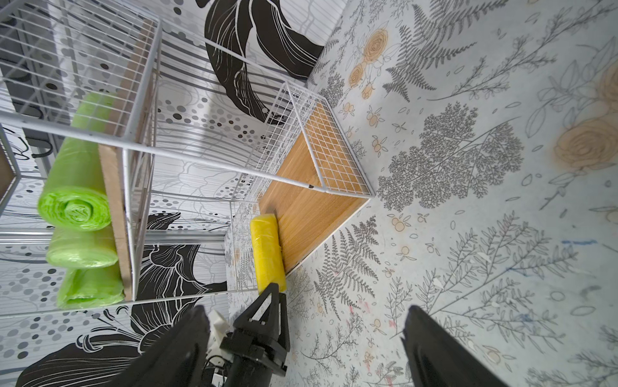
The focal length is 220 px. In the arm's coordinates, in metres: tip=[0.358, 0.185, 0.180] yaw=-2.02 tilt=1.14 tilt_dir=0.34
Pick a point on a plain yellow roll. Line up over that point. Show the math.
Plain yellow roll: at (265, 234)
Where the gripper would land: (470, 285)
Offset right in the picture ≈ -0.311 m
Offset up in the picture ≈ 0.050 m
Picture right, in the arm's axes = (cos(yaw), sin(yaw)) = (cos(-2.02), sin(-2.02)) = (-0.434, -0.901)
Picture up, in the arm's axes = (-sin(yaw), cos(yaw)) = (0.901, -0.434)
Move = offset right × picture right + offset up × picture up = -0.311 × (-0.434, -0.901) + 0.050 × (0.901, -0.434) = (0.180, 0.259) m
New position = tip + move = (0.358, 0.185) + (0.180, 0.259) = (0.538, 0.444) m
Distance to move = √(0.180² + 0.259²) = 0.315 m
Lined up before moving (within 0.02 m)? 0.315 ≥ 0.02, so no
